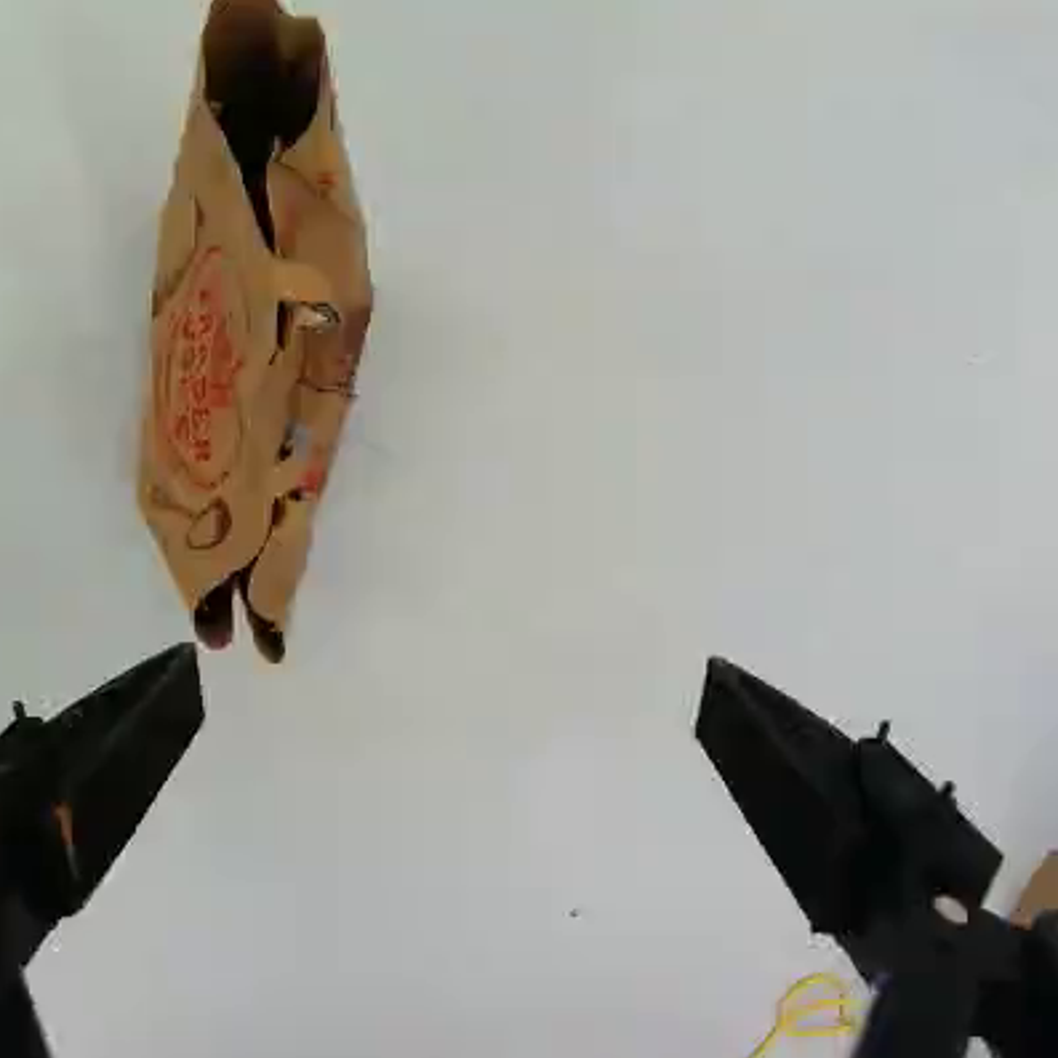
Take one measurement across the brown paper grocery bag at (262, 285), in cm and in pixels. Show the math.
Real size ≈ 33.4 cm
Opposite edges: (220, 645), (295, 18)
Apparent size = sqrt((295 - 220)^2 + (645 - 18)^2) = 631 px
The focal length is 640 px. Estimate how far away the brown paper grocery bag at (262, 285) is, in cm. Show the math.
Distance from the camera = focal length * real size / apparent size = 640 * 33.4 / 631 = 33.9 cm
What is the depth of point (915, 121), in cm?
74.5
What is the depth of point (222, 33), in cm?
29.5
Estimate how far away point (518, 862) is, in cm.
93.9
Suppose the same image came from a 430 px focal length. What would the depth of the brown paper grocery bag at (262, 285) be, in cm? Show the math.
Distance from the camera = focal length * real size / apparent size = 430 * 33.4 / 631 = 22.8 cm
